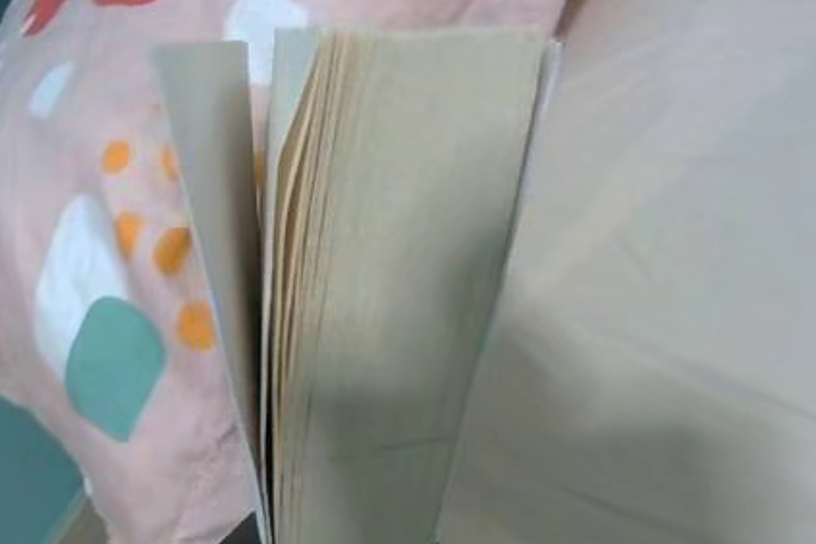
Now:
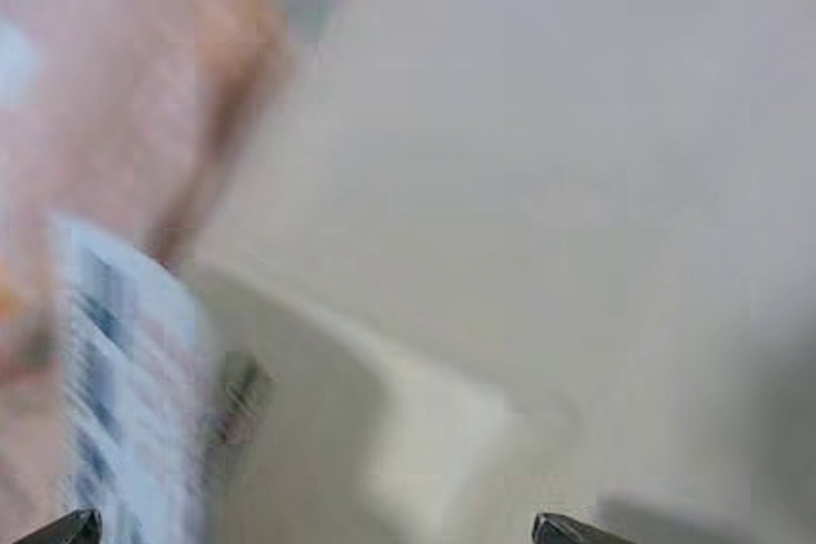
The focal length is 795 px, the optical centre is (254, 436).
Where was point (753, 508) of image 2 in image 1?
out of view
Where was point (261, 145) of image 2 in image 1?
[735, 24]
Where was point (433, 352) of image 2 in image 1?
out of view
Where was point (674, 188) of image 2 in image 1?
out of view
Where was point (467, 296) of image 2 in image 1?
out of view
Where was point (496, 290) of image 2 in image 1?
out of view
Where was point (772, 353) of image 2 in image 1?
out of view
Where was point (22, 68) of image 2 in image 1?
out of view
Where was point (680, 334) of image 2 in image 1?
out of view
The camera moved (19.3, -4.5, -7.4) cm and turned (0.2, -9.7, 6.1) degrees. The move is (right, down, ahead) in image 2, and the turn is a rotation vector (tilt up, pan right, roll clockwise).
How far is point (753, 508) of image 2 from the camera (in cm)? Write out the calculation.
Same point in image 1: out of view, so can't triangulate
Depth ≈ 13.1 cm
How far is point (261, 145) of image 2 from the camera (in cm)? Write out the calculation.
Same point in image 1: (735, 24)
Lens distortion: small
Without the rotation = (735, 24) rotated by (-0.2, 9.7, -6.1) degrees = (885, -86)
Parallax in x = 885 - 261 = 624 px
Pixels from centre = 885 - 254 = 631 px
Depth = (focal length × move right - pixels from centre × move ahead) / parallax = (795 × 19.3 - 631 × (-7.4)) / 624 = (15343.5 - (-4669.4)) / 624 = 20012.9 / 624 = 32.1 cm
